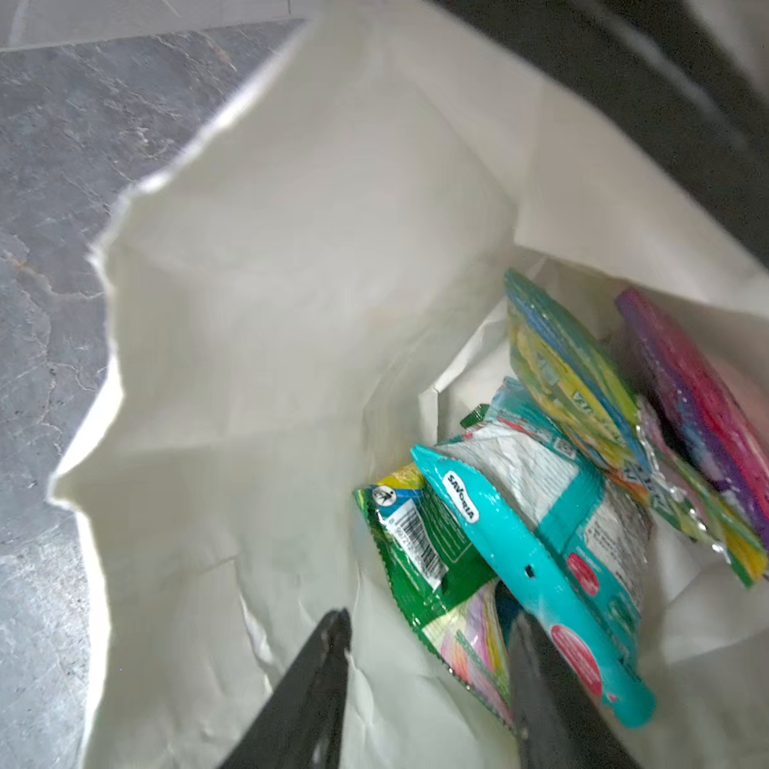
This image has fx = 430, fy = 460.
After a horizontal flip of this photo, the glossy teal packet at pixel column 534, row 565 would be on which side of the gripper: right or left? left
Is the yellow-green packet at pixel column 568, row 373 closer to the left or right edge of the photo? right
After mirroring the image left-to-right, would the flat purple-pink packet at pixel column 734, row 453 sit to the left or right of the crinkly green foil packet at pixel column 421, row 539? left
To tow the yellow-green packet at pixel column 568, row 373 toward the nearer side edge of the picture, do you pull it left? no
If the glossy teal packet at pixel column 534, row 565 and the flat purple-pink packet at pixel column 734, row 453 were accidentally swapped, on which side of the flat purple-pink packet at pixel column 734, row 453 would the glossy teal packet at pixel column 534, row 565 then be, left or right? right
